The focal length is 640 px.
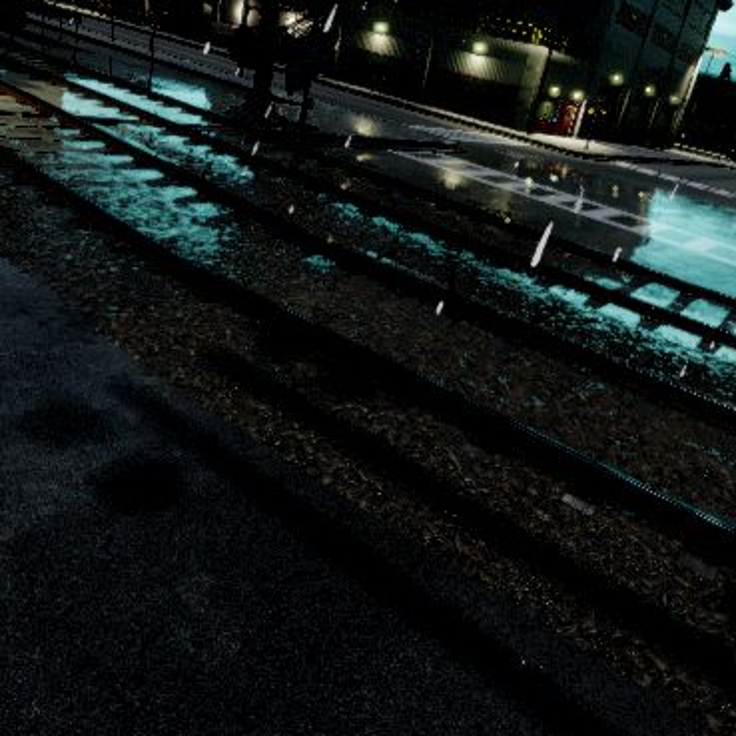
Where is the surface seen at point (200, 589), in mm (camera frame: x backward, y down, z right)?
(-3493, 1115, -830)

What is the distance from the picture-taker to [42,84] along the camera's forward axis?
15821 millimetres

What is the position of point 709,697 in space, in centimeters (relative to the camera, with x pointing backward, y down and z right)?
(-318, 166, 173)

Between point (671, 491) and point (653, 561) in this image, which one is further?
point (671, 491)

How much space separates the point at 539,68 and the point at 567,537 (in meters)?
37.2

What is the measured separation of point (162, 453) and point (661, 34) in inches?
2219

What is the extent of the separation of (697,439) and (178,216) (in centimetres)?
696

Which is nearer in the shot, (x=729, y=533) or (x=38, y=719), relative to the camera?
(x=38, y=719)

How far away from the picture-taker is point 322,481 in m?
4.38

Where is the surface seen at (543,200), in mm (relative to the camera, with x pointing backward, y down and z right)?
(-16820, -4630, 4856)

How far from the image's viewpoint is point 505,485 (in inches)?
173

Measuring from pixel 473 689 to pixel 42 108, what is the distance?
43.8 feet

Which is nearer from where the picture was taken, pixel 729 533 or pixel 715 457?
pixel 729 533

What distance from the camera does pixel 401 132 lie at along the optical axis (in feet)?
74.1

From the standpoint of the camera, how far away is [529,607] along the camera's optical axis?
11.8 feet

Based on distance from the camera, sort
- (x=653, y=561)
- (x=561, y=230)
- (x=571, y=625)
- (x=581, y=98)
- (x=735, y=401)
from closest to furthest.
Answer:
(x=571, y=625)
(x=653, y=561)
(x=735, y=401)
(x=561, y=230)
(x=581, y=98)

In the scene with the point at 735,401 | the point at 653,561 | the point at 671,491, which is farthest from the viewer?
the point at 735,401

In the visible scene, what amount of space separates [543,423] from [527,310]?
308cm

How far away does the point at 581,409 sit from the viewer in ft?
18.5

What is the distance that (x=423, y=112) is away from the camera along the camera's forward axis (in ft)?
121

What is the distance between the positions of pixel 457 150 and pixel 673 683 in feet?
71.8

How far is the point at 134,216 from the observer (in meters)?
8.44

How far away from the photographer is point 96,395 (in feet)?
16.1
